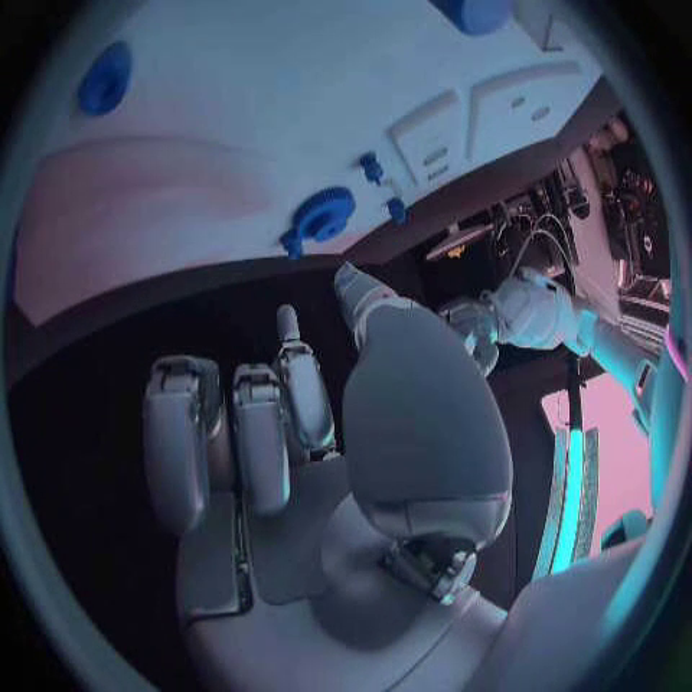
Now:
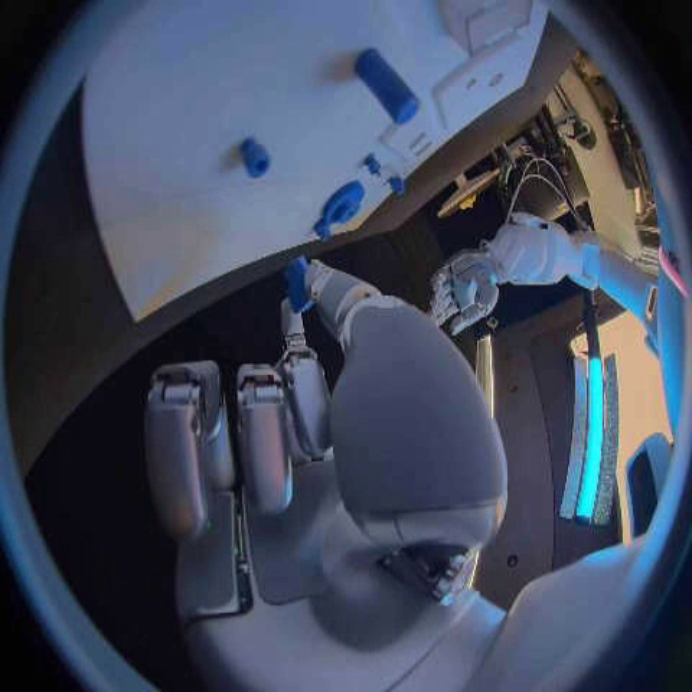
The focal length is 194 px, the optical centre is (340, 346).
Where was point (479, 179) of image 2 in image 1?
[471, 231]
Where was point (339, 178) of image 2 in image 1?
[323, 175]
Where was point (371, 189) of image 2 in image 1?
[363, 205]
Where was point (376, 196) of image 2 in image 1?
[369, 218]
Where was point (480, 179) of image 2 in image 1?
[472, 231]
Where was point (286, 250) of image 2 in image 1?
[244, 260]
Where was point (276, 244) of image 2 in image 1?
[225, 250]
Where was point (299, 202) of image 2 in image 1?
[257, 194]
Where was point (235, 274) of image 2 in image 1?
[168, 281]
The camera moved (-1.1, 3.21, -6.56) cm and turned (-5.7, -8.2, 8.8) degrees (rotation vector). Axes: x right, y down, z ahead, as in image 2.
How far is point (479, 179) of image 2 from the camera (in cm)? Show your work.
Match in image 1: (471, 231)
Lens distortion: too large to triangulate
Depth ≈ 101.9 cm
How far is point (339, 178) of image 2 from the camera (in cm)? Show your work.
Match in image 1: (323, 175)
Lens distortion: too large to triangulate
Depth ≈ 17.8 cm
